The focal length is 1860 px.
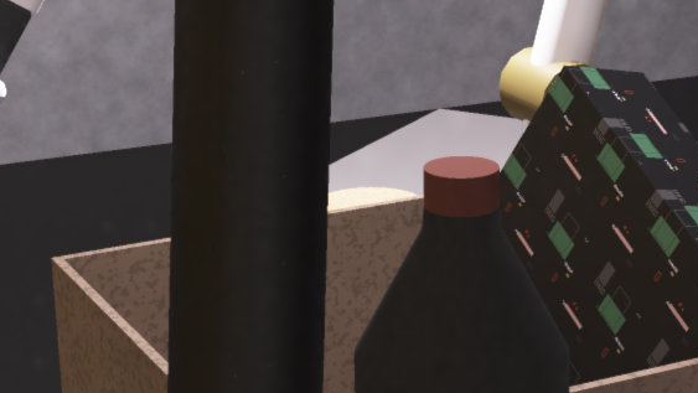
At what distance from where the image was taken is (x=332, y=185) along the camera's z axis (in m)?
2.66

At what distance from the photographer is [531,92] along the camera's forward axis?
1411mm

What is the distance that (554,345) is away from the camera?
73.8cm

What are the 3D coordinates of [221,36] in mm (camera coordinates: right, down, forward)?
(-34, -43, 496)

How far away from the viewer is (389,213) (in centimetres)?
114.4

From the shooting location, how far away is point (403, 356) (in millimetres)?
725

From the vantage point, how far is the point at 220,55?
49.7cm

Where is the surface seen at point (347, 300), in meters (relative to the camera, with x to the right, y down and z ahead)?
(-0.001, 0.064, 1.147)

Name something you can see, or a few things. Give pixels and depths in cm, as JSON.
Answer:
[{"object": "bottle", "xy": [461, 389], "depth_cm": 71.5}]

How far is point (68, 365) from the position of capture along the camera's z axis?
1062 mm

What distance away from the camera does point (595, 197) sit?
3.272 ft
